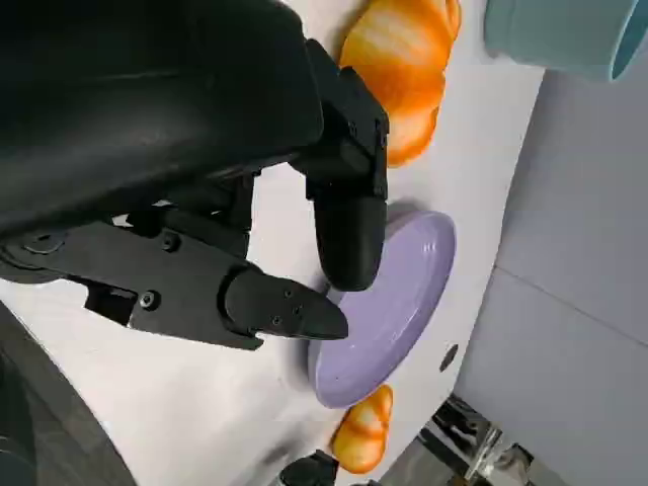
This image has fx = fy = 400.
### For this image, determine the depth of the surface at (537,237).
Approx. 53.3 cm

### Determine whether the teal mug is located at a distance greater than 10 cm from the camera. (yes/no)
Yes

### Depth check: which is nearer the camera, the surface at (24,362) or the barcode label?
I can't see the barcode label here.

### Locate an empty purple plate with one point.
(390,315)

